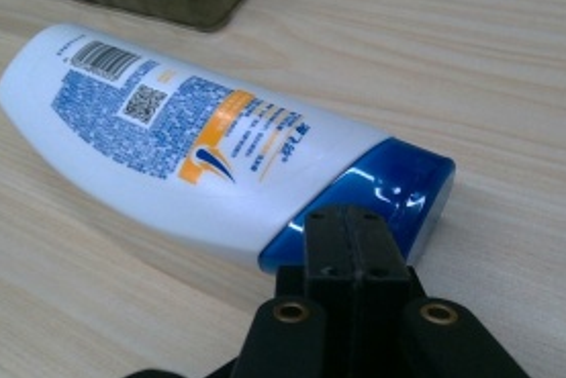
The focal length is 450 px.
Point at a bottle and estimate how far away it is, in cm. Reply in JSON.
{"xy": [213, 158], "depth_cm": 13.3}
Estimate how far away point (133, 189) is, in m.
0.142
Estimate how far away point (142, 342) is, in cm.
14.3
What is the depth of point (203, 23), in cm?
21.0
